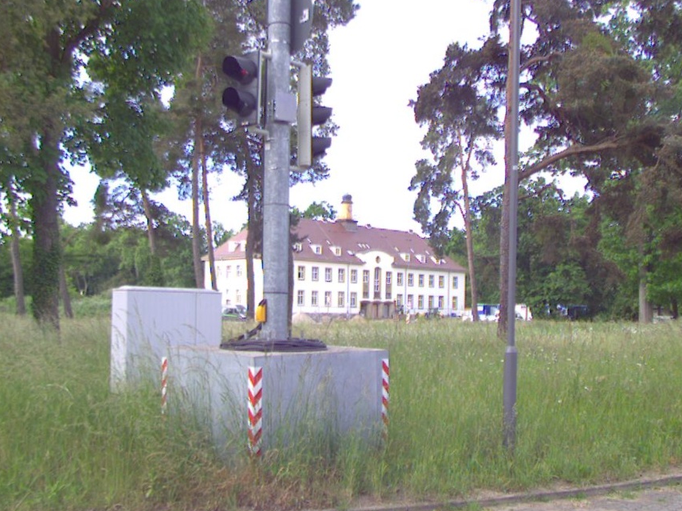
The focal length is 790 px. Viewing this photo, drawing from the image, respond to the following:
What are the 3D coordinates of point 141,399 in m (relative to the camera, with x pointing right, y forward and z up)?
(-1.50, 5.85, -1.05)

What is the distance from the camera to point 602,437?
733cm

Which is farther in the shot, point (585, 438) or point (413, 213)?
point (413, 213)

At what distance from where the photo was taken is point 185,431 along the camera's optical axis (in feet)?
18.8

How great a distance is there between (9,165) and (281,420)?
43.1 ft

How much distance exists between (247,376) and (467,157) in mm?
69581

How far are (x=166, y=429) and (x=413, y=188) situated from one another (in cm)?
6653

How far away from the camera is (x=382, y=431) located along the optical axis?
6.33m

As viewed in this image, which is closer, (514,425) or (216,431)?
(216,431)

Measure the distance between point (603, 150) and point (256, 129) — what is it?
1559 cm

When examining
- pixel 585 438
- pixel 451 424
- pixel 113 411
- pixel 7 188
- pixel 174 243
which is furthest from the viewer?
pixel 174 243

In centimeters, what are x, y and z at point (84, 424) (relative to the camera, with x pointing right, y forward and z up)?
(-199, 601, -126)

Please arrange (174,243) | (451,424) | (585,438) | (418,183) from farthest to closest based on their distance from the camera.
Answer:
(418,183) → (174,243) → (585,438) → (451,424)

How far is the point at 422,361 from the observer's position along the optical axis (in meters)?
9.18

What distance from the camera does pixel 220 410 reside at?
573 cm

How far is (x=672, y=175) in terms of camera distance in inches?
667

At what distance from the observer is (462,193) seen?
74754 mm

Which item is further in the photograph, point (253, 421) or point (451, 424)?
point (451, 424)

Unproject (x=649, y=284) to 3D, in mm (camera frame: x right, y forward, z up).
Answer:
(24241, 62515, -2230)

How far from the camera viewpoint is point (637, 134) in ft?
62.0

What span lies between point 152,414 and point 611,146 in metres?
18.6

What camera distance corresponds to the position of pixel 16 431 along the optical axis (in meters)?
5.70

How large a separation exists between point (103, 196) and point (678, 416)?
53113mm
